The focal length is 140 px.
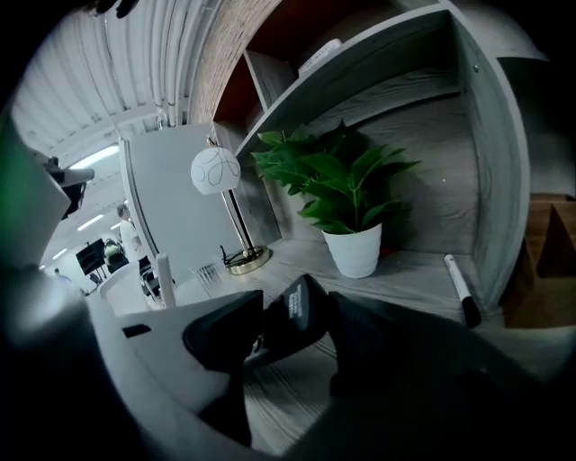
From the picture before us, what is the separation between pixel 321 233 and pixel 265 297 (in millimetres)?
254

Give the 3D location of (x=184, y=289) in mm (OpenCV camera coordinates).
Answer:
(-367, 218, 366)

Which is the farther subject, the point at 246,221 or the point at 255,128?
the point at 246,221

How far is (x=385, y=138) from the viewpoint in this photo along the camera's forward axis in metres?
0.201

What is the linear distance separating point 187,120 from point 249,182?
2469 mm

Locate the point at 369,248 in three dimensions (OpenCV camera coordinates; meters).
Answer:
(0.122, 0.037, 0.198)

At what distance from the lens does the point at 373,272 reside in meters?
0.227

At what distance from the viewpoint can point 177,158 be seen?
575 millimetres

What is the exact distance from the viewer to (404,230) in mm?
237

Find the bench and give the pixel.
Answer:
[280, 395]

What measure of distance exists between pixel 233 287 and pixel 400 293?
362 mm

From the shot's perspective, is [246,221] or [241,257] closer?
[241,257]

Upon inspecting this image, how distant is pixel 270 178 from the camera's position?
0.965 ft

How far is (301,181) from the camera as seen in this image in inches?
10.37

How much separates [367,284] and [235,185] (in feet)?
1.259

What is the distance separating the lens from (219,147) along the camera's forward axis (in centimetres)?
30.0

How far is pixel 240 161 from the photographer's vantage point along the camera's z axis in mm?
417

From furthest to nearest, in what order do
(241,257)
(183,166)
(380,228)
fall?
(183,166) → (241,257) → (380,228)
